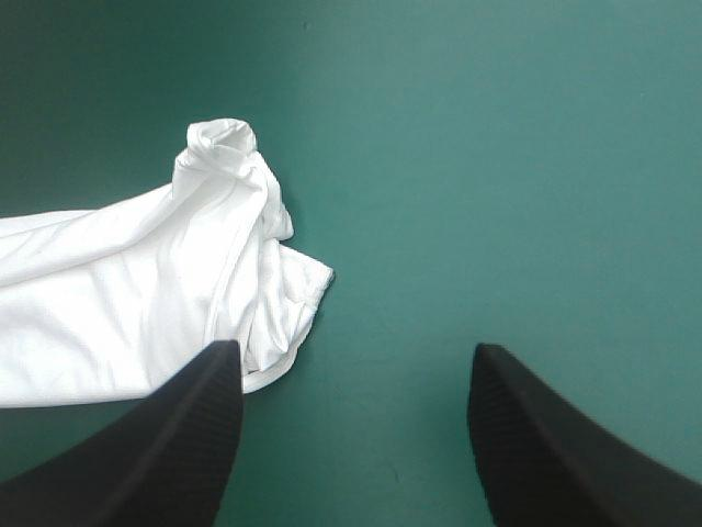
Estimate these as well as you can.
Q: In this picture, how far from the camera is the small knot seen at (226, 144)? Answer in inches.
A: 13.7
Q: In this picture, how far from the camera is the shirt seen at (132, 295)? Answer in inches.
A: 15.1
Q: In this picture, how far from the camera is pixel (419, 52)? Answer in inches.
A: 15.8
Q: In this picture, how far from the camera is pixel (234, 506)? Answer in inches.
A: 13.4
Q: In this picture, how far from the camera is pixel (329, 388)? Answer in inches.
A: 13.7
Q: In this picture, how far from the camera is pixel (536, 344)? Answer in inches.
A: 12.9
